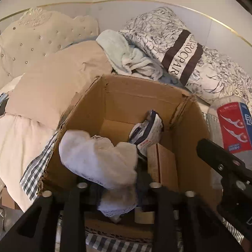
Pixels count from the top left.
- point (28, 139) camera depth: 269 millimeters
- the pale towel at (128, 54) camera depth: 515 millimeters
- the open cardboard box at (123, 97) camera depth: 284 millimeters
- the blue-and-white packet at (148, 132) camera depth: 247 millimeters
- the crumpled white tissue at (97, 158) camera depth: 77 millimeters
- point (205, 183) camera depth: 145 millimeters
